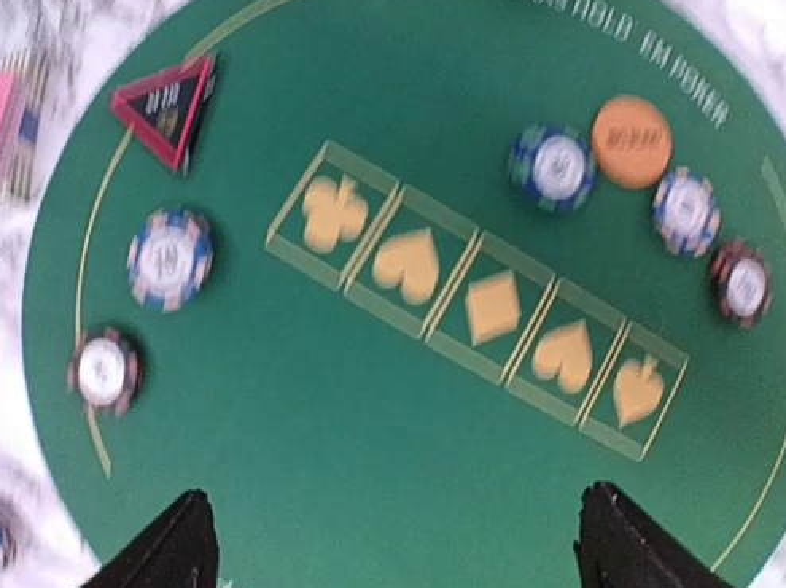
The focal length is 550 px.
Which direction, left or right, aligns the end effector with the blue disc at 551,164?
right

need to line the fingers up with the orange disc at 632,135, which way, left or right?
Right.

wrist camera vertical offset from the gripper axis to the blue disc at 551,164
0.7 cm up in the tool frame.

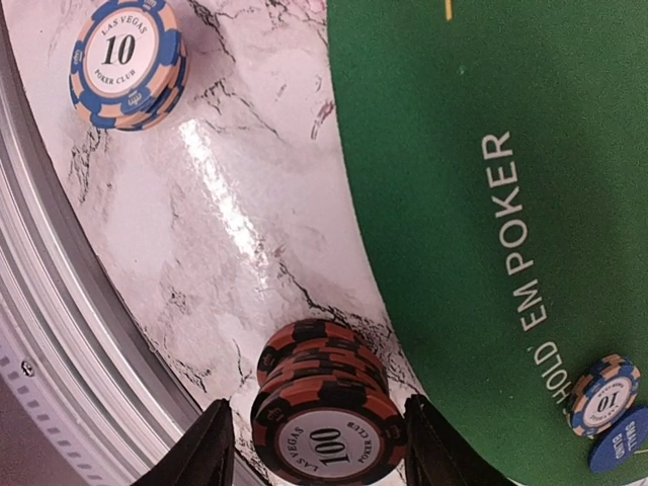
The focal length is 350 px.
Which direction, left or right, aligns the end effector with the chip at 603,392?
right

wrist camera vertical offset from the gripper axis to the chip at 603,392
1.6 cm down in the tool frame.

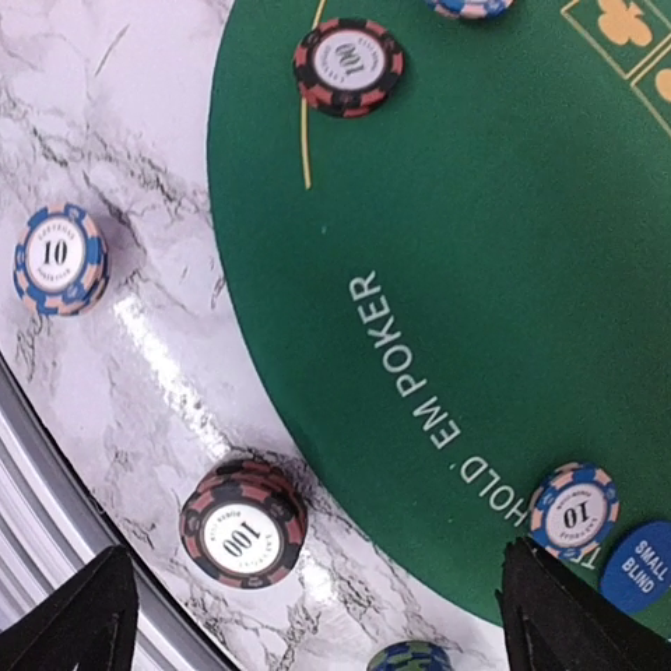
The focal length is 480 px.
Which direction, left or right, aligns the end effector with the chip at 350,59?
right

wrist camera vertical offset from the gripper axis to the chip at 350,59
10.9 cm up in the tool frame.

